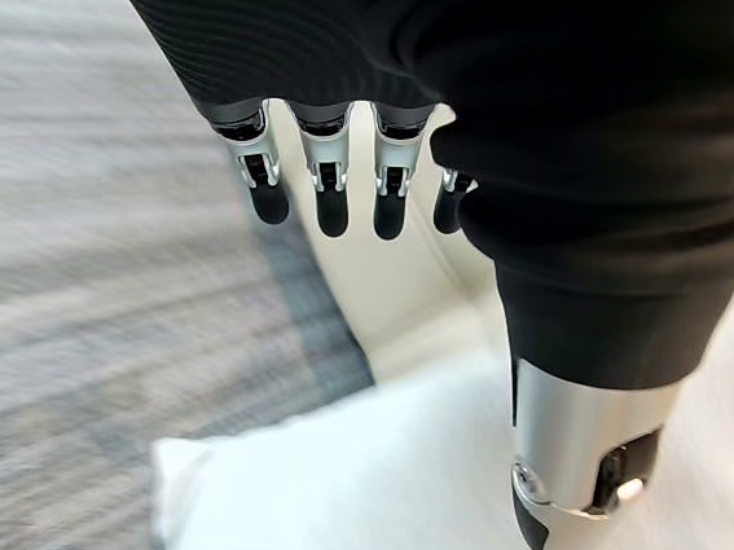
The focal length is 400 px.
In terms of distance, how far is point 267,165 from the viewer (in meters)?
0.161

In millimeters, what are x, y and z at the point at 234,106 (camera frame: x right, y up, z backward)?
(-35, 44, -110)

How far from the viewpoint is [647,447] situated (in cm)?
6.1

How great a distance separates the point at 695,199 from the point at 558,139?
0.055 feet

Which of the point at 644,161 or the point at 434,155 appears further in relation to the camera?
the point at 434,155

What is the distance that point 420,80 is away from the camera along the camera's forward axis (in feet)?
0.212

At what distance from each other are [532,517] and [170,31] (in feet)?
0.373

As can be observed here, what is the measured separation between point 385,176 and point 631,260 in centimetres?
13.1

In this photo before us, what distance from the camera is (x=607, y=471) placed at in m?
0.063

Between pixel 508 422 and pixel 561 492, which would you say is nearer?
pixel 561 492

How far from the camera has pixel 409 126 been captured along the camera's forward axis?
0.139m

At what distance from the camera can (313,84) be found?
3.44 inches

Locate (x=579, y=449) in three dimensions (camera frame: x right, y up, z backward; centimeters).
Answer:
(3.4, -2.8, -6.3)

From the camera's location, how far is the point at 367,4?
5.9cm

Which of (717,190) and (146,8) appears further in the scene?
(146,8)

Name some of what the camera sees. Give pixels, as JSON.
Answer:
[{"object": "cushion", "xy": [351, 520]}]

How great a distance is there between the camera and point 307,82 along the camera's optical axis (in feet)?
0.284

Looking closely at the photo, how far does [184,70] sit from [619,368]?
9.8 cm
